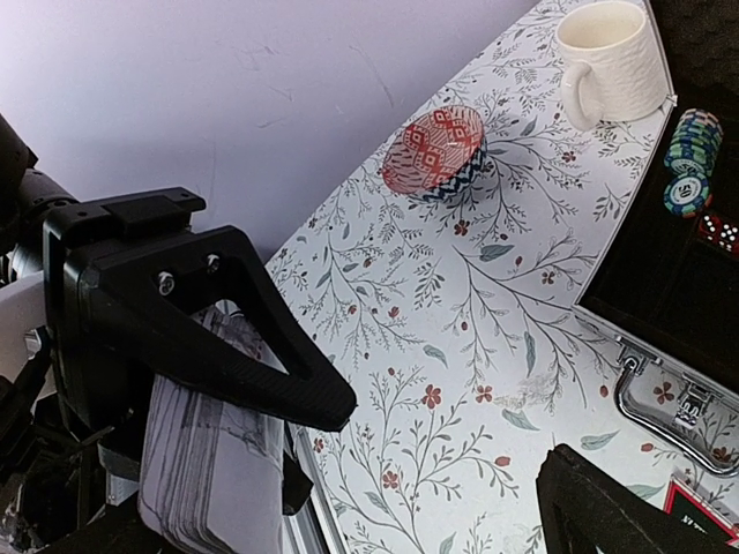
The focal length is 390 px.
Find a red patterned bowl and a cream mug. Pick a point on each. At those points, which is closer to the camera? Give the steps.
Red patterned bowl: at (434, 158), depth: about 42.6 cm
Cream mug: at (614, 80), depth: about 26.4 cm
Comparison: 26.4 < 42.6
Closer: cream mug
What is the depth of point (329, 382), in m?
0.110
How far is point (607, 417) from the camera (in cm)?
21.2
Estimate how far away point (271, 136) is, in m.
0.546
